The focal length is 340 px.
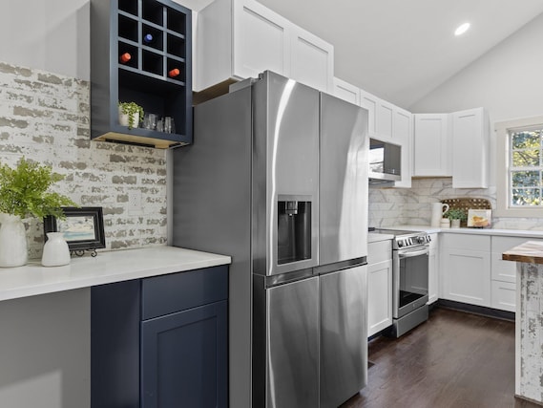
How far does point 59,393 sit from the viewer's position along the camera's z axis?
67.8 inches

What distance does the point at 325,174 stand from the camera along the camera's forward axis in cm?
199

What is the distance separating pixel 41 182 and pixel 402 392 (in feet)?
8.10

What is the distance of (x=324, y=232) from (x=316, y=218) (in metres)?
0.12

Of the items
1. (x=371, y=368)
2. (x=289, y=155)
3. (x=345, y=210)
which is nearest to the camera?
(x=289, y=155)

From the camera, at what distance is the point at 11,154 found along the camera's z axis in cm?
163

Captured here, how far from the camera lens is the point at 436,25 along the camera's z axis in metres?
3.66

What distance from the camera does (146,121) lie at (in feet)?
6.21

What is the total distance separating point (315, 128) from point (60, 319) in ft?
5.59

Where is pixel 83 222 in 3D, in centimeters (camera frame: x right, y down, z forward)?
(-101, 10, 180)

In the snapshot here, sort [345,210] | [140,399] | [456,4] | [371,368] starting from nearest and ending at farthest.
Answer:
[140,399], [345,210], [371,368], [456,4]

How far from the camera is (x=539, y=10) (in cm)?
407

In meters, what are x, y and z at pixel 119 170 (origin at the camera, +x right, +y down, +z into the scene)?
(-0.92, -0.20, 2.03)

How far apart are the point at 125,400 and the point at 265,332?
71 cm

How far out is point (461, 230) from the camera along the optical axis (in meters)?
4.04

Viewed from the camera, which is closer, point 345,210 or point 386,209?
point 345,210

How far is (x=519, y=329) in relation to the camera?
7.35ft

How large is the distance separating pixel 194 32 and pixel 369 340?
2842 mm

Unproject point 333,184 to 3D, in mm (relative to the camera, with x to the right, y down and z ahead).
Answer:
(367, -113, 2039)

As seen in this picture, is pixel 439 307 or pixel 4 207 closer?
pixel 4 207

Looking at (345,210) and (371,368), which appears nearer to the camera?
(345,210)

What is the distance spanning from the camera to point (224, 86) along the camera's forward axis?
2084 mm

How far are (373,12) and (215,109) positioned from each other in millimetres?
2141
